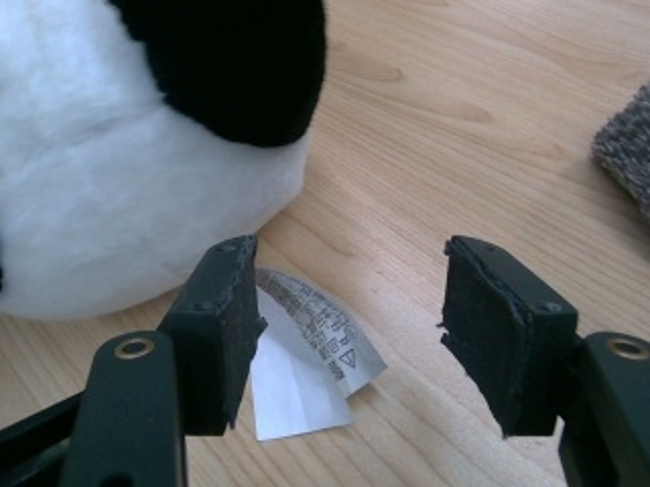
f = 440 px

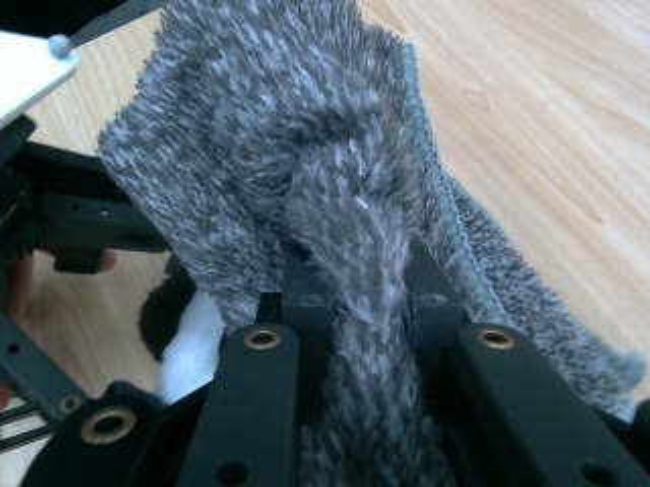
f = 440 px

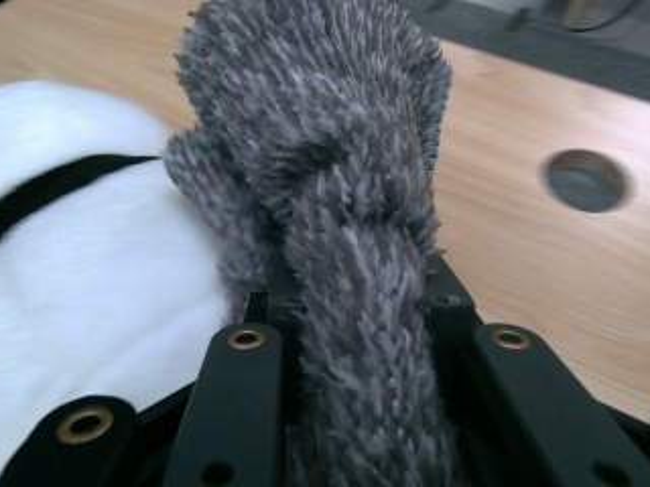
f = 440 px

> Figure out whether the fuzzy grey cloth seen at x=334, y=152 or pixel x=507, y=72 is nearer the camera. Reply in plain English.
The fuzzy grey cloth seen at x=334, y=152, it seems.
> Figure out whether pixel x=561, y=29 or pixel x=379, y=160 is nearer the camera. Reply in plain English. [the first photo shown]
Pixel x=379, y=160 is in front.
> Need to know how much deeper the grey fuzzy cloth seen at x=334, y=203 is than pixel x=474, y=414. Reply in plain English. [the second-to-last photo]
The gap is 0.9 in.
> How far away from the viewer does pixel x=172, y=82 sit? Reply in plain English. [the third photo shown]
Maybe 13.8 in.
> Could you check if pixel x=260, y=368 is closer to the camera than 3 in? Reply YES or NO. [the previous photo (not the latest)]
YES
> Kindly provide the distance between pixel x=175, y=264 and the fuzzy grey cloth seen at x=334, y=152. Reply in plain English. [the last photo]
Approximately 2.6 in.
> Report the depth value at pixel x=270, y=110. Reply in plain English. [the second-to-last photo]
Its depth is about 3.6 in.
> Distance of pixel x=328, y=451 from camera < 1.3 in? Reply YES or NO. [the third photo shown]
NO
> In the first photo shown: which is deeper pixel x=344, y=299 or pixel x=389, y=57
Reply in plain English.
pixel x=389, y=57
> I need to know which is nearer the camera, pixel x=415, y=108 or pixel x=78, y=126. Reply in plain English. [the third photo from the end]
Going with pixel x=78, y=126.
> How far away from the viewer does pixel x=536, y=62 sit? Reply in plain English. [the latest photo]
50.6 in.
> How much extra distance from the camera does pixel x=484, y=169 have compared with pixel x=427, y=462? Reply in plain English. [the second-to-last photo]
The gap is 7.3 in.
